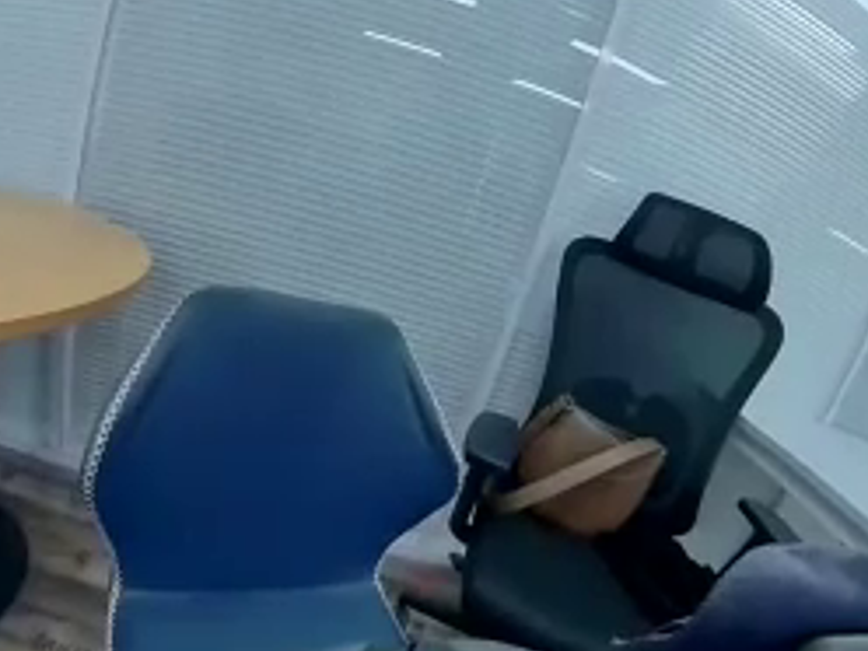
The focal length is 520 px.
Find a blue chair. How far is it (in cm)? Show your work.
Pixel: (271, 484)
Edges: (94, 505), (451, 459)
Size in the image = √((451 - 94)² + (505 - 459)²) = 360 px
Real size ≈ 42.6 cm
Depth = focal length · real size / size in the image = 520 · 42.6 / 360 = 61.5 cm
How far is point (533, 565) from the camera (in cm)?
87.5
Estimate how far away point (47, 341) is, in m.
1.20
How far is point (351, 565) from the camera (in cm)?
71.8
